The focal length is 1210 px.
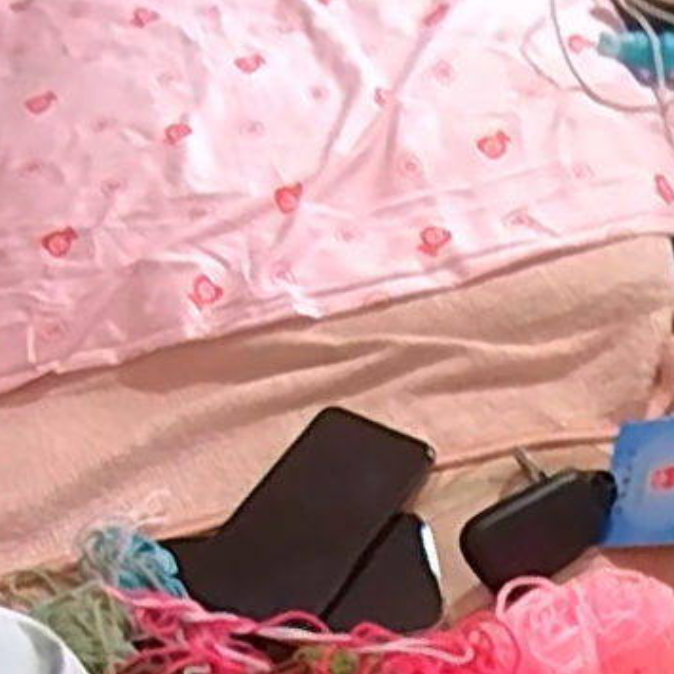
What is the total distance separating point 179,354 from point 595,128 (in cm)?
33.4

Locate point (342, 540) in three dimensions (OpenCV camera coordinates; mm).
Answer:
(3, 108, 639)

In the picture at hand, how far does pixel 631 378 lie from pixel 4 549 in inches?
14.71

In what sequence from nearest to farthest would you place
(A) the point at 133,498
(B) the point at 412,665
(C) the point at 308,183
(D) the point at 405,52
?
(B) the point at 412,665
(A) the point at 133,498
(C) the point at 308,183
(D) the point at 405,52

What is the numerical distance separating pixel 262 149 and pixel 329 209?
7.9 cm

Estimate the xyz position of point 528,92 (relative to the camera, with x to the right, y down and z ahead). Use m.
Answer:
(0.139, -0.178, 0.895)

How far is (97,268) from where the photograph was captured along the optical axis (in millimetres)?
786

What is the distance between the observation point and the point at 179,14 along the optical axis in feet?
3.297

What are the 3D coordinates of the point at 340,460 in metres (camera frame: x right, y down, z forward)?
(0.002, 0.070, 0.685)

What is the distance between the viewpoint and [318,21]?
0.995m

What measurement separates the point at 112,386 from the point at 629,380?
312 millimetres

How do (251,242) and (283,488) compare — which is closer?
(283,488)

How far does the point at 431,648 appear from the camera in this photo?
1.830 feet

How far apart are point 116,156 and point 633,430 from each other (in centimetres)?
40.5

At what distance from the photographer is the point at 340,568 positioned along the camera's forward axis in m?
0.629

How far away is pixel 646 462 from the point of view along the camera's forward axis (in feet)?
2.206

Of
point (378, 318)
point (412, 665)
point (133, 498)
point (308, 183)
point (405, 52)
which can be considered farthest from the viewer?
point (405, 52)

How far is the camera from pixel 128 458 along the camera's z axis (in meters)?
0.697

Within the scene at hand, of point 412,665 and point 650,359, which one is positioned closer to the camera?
point 412,665

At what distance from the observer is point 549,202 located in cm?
81.3

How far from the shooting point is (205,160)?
851 millimetres

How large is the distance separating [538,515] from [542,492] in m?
0.012

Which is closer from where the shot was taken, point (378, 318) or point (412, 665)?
point (412, 665)
